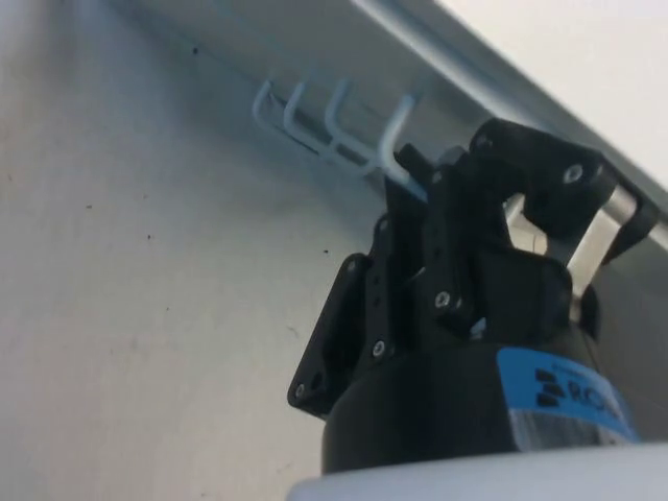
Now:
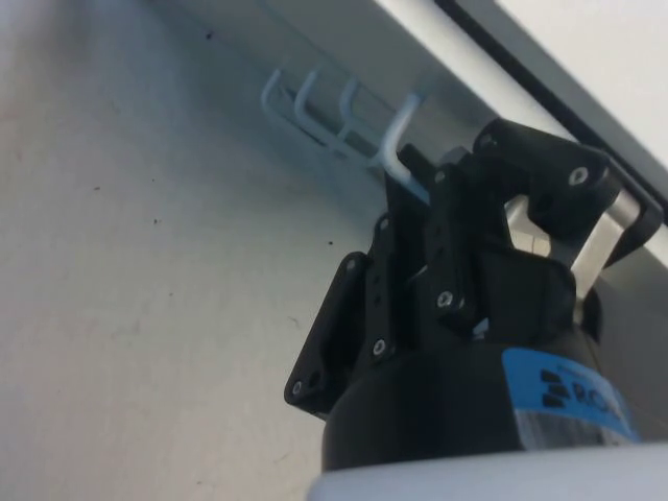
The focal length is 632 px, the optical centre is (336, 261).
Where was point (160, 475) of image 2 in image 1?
[164, 489]
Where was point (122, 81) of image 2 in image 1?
[110, 99]
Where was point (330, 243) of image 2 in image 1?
[325, 252]
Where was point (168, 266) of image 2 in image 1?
[164, 281]
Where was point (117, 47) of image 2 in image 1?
[103, 64]
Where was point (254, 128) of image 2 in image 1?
[245, 140]
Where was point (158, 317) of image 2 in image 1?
[155, 333]
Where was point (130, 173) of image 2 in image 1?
[122, 190]
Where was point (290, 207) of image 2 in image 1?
[285, 217]
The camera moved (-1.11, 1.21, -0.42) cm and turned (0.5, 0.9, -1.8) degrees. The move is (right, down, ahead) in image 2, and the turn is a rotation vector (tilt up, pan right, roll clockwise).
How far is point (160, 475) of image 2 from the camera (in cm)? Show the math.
Match in image 1: (164, 489)
Lens distortion: small
Without the rotation = (164, 489) rotated by (-0.5, -0.9, 1.8) degrees = (145, 491)
Shift in y = 491 − 475 = 16 px
Pixels from centre = 491 − 261 = 230 px
Depth = (focal length × move down − pixels from centre × move ahead) ÷ shift = (632 × 1.21 − 230 × (-0.42)) ÷ 16 = (764.72 − (-96.6)) ÷ 16 = 861.32 ÷ 16 = 53.8 cm
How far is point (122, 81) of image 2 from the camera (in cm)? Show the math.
Match in image 1: (110, 99)
Lens distortion: small
Without the rotation = (110, 99) rotated by (-0.5, -0.9, 1.8) degrees = (104, 97)
Shift in x = 104 − 122 = -18 px
Pixels from centre = 104 − 336 = -232 px
Depth = (focal length × move right − pixels from centre × move ahead) ÷ shift = (632 × (-1.11) − (-232) × (-0.42)) ÷ (-18) = (-701.52 − 97.44) ÷ (-18) = -798.96 ÷ (-18) = 44.4 cm
